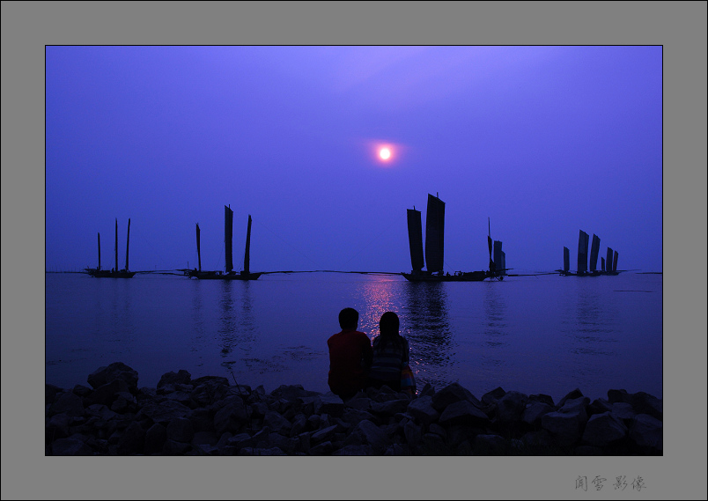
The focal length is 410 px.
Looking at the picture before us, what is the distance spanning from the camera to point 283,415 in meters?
4.48

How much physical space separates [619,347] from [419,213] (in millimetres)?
49660

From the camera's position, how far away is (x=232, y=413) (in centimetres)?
419

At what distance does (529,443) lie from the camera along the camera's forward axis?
3.41 metres

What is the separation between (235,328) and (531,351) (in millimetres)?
10957

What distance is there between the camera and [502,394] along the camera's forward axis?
5047mm

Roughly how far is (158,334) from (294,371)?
28.2 ft

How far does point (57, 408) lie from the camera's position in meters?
4.67

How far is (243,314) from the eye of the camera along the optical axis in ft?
72.8

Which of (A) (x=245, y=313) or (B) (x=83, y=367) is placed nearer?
(B) (x=83, y=367)

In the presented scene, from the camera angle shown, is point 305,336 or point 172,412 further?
point 305,336

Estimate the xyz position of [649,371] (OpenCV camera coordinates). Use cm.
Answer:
(638, 260, 879)

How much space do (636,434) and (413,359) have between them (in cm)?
660

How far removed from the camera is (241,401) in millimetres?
4473

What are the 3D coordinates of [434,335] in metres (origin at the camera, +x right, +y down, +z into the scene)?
(2.78, 2.95, 14.05)

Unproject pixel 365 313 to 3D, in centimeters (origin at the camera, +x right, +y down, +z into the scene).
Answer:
(64, 368, 2366)

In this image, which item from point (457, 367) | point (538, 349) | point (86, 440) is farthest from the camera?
point (538, 349)

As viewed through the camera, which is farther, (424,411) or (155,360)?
(155,360)

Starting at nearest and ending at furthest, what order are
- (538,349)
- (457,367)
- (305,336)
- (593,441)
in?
(593,441) → (457,367) → (538,349) → (305,336)

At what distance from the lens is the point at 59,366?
923 cm

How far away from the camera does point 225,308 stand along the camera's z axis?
26.5 metres

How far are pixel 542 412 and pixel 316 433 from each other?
2.03m

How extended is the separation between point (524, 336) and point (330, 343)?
1115cm
